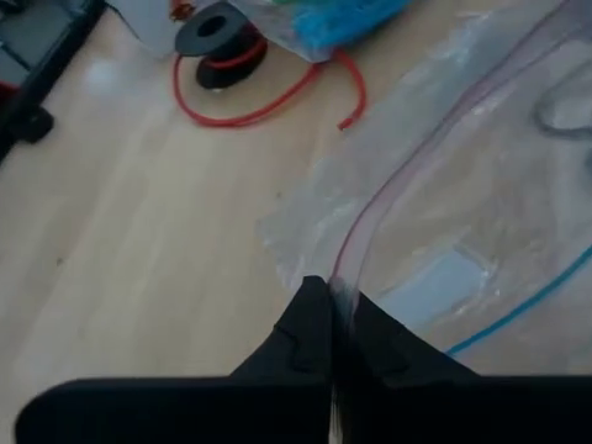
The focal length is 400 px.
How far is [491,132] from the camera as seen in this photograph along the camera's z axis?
21.2cm

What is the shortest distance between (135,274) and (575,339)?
0.235 meters

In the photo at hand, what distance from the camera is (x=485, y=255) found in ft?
0.590

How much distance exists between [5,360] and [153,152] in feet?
0.573

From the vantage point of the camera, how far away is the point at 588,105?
0.649ft

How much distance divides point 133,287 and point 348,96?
186 millimetres

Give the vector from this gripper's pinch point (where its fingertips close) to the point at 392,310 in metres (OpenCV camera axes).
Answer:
(0.034, 0.020, 0.073)

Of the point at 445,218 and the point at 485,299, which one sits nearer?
the point at 485,299

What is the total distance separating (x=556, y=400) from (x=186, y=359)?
0.201 m

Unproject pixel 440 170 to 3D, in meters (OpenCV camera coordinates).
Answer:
(0.076, -0.027, 0.211)

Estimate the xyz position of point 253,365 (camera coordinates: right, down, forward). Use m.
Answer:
(-0.007, 0.022, 0.062)

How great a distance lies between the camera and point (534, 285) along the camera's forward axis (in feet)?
0.549

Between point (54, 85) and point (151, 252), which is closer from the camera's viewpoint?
point (151, 252)

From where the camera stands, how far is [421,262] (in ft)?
0.620

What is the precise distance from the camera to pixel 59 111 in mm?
411

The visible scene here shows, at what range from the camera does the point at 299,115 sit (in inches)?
10.82

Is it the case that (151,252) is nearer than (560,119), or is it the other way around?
(560,119)

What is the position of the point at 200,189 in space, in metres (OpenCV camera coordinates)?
(-0.065, -0.022, 0.273)

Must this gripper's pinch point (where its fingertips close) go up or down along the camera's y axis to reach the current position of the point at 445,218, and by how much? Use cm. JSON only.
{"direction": "up", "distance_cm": 2.2}

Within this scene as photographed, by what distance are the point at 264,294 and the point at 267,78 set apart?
0.178 m

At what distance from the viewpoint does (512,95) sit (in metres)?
0.219

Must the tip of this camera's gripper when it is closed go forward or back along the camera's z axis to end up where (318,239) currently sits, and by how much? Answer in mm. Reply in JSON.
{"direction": "forward", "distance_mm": 109}

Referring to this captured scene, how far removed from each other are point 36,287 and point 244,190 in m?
0.170

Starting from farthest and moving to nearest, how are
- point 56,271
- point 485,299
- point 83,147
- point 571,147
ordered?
point 83,147
point 56,271
point 571,147
point 485,299

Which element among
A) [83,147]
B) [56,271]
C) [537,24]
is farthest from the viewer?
[83,147]

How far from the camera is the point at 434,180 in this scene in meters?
0.209

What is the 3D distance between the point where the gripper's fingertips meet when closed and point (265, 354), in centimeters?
4.7
